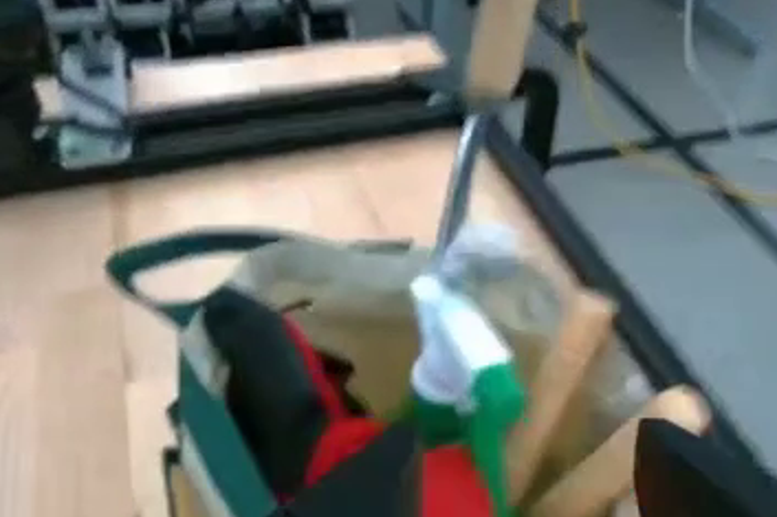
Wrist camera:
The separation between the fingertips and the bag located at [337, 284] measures 8.2 inches.
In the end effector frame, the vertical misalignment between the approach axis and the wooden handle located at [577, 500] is 3.6 inches down.
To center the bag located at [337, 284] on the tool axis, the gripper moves 2.5 inches left and 1.4 inches down.
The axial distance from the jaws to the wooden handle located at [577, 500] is 4.6 inches.
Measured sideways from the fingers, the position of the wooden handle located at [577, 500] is 1.2 inches right.
